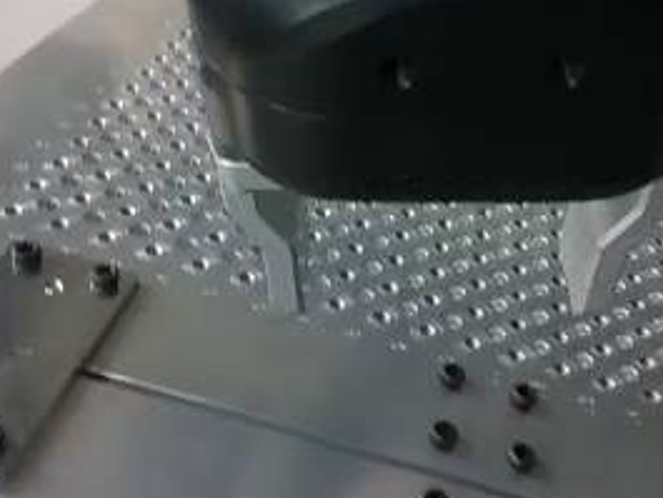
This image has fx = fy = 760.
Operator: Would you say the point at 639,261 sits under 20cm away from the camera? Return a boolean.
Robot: False
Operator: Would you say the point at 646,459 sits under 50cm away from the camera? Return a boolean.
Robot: True
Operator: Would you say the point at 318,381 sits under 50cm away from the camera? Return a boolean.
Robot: True
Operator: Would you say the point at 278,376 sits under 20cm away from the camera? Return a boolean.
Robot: False
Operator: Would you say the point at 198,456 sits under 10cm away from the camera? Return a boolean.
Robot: False
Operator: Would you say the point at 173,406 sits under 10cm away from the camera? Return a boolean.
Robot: False
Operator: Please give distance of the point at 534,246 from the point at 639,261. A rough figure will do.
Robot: 6cm
